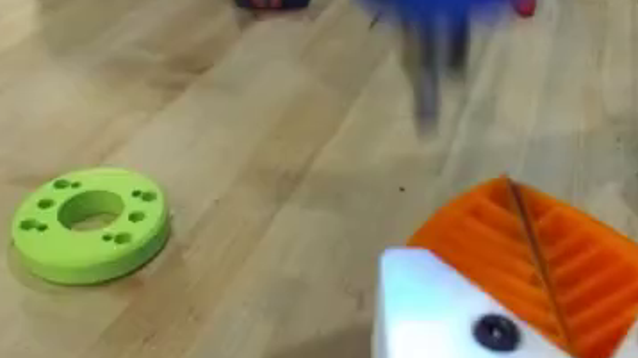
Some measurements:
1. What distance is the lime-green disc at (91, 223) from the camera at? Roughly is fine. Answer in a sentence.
The lime-green disc at (91, 223) sits 41cm from the camera.
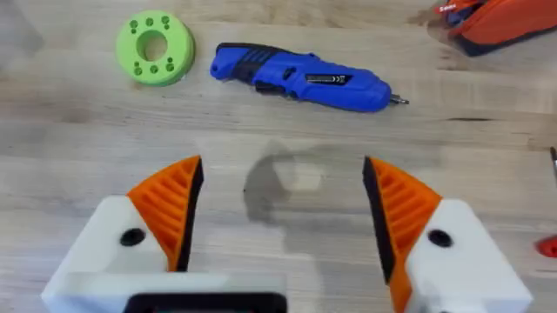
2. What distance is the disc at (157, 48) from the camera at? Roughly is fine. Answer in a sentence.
The disc at (157, 48) sits 39cm from the camera.
